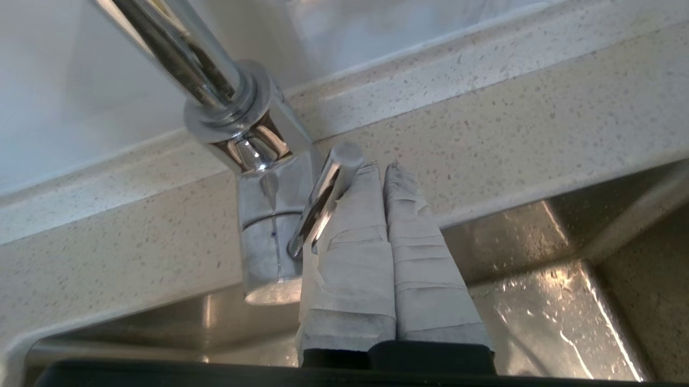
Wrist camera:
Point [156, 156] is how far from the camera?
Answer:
Around 25.8 centimetres.
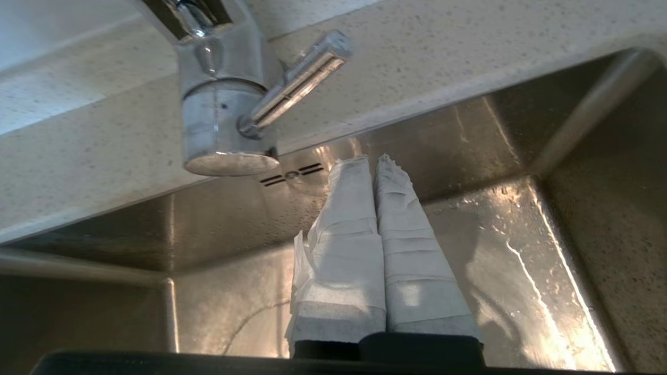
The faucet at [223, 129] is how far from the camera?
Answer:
Around 16.6 centimetres.
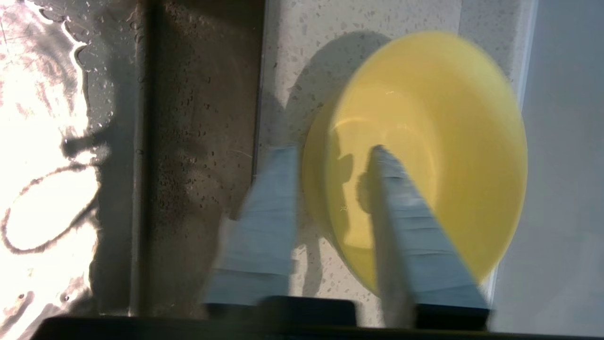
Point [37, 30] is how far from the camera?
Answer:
Around 26.5 centimetres.
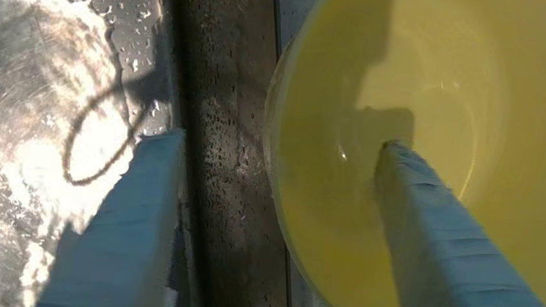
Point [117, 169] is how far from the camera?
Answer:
Around 35.3 centimetres.
